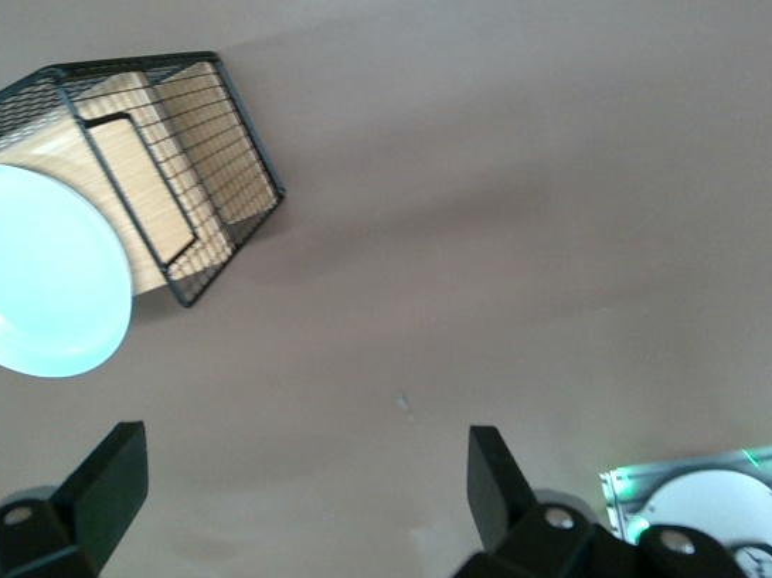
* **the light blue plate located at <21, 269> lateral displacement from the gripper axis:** 25.8 centimeters left
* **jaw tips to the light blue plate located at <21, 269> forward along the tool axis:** 29.1 centimeters
